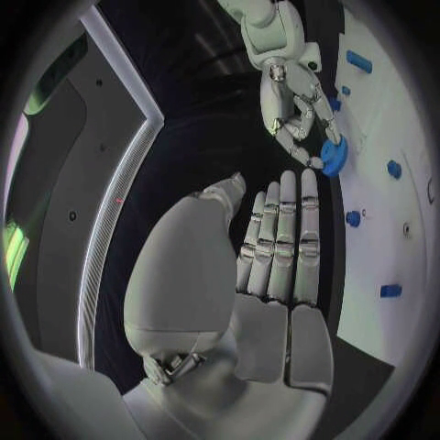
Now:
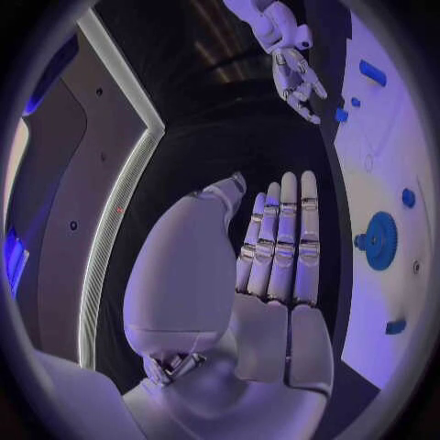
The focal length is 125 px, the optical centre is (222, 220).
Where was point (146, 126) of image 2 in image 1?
[145, 117]
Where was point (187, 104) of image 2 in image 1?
[187, 96]
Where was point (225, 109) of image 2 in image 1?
[225, 101]
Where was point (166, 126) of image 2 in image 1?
[165, 117]
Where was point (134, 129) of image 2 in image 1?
[133, 120]
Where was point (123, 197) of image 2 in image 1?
[122, 187]
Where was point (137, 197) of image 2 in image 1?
[137, 187]
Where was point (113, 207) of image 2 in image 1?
[112, 198]
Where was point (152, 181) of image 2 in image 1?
[151, 171]
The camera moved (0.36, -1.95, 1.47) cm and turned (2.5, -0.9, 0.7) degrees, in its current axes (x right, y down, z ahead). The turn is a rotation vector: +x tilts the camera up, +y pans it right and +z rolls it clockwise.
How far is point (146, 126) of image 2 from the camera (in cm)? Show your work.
Match in image 1: (145, 117)
Lens distortion: too large to triangulate
Depth ≈ 109.3 cm
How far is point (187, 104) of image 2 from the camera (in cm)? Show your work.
Match in image 1: (187, 96)
Lens distortion: too large to triangulate
Depth ≈ 111.5 cm
